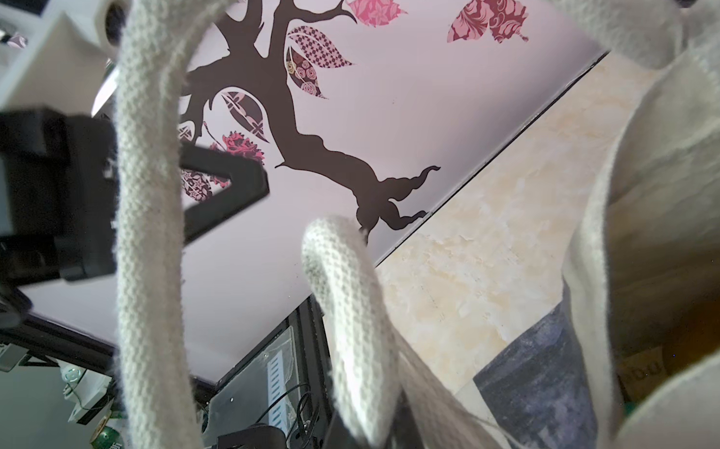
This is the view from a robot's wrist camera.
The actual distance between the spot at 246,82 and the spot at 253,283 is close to 32.7 cm.
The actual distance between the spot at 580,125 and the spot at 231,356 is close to 72.5 cm.
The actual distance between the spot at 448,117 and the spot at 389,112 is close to 10.6 cm.
